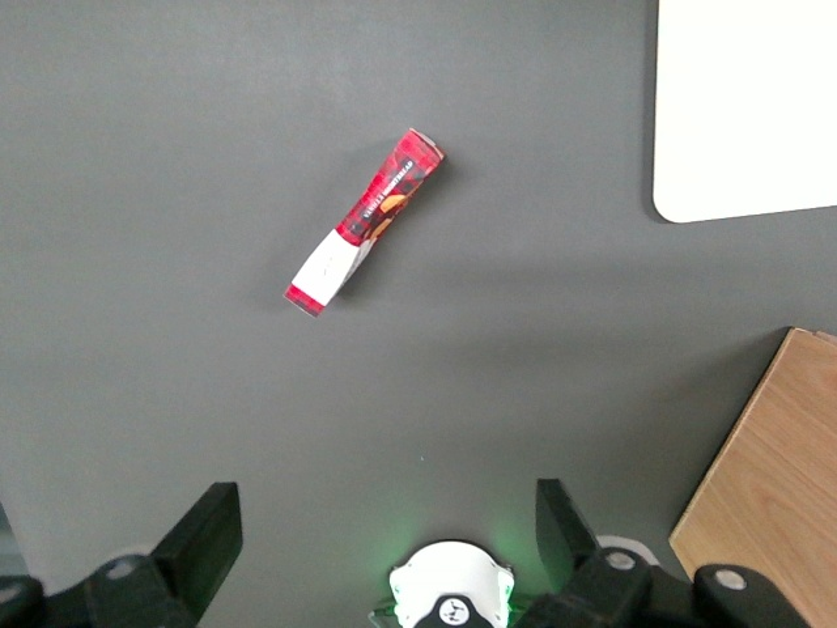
Query: Estimate the red cookie box's real width, not how big it looks in the image. I need it in cm. Return JSON.
Result: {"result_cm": 4.1}
Query: Length of the red cookie box (longest side)? I need it in cm. Return JSON.
Result: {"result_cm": 23.4}
